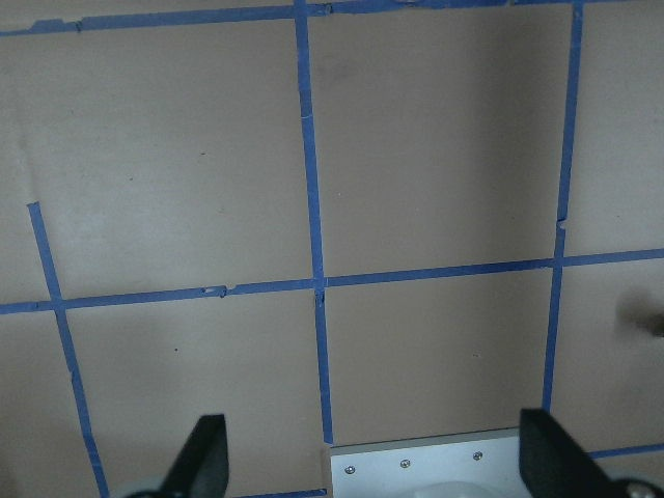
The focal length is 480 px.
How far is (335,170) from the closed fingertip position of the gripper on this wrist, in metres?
0.307

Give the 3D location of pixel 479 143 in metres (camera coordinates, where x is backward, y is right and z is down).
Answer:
(-0.441, 0.133, -0.096)

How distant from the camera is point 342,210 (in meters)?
0.450

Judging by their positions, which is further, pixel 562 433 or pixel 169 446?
pixel 169 446

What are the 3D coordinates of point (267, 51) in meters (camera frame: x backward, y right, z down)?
(-0.405, -0.056, -0.166)

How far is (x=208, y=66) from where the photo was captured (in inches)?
15.94

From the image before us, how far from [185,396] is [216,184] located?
8.78 inches

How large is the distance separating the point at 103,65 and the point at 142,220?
0.437 ft

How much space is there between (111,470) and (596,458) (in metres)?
0.543

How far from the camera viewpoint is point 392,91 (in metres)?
0.422

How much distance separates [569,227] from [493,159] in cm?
10.7

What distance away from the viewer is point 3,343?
46.3cm

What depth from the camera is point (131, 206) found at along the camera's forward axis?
1.424 feet

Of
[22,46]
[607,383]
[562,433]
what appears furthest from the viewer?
[607,383]

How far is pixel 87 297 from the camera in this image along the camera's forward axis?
1.496 ft

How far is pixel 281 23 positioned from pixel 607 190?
0.339m

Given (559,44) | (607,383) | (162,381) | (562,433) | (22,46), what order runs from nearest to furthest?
(562,433)
(22,46)
(559,44)
(162,381)
(607,383)

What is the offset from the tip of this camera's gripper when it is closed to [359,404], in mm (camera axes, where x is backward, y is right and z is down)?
(-352, 15, 107)

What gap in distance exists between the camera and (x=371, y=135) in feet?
1.417

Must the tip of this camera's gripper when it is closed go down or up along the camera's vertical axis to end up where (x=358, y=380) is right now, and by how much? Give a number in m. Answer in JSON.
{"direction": "down", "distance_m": 0.079}

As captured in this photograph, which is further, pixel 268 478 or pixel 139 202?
pixel 268 478

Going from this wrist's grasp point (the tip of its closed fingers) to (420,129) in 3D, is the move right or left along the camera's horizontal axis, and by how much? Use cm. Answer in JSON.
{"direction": "right", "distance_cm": 6.6}

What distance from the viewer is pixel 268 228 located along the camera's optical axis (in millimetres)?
450

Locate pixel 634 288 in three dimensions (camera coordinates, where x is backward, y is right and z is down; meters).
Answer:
(-0.497, 0.310, 0.041)

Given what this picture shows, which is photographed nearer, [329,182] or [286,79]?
[286,79]

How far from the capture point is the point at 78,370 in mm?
477

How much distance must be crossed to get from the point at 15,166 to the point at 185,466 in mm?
405
